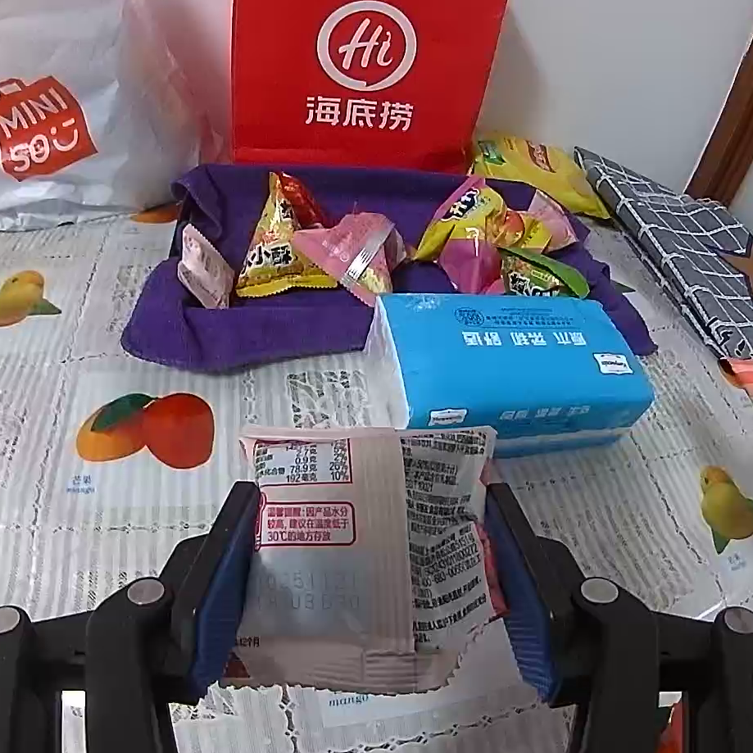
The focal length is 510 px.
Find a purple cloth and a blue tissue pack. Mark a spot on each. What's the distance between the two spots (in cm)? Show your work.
Purple cloth: at (172, 331), depth ≈ 26.9 cm
Blue tissue pack: at (545, 371), depth ≈ 25.5 cm
Difference in the image plane ≈ 20.5 cm
Depth difference = 26.9 - 25.5 = 1.4 cm
Distance = √(difference in the image plane² + depth difference²) = √(20.5² + 1.4²) = 20.5 cm
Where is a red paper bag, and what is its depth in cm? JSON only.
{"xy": [363, 24], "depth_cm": 34.5}
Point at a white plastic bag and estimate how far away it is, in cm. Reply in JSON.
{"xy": [53, 105], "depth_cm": 30.0}
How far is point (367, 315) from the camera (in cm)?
30.6
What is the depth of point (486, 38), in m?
0.361
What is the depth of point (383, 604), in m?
0.092
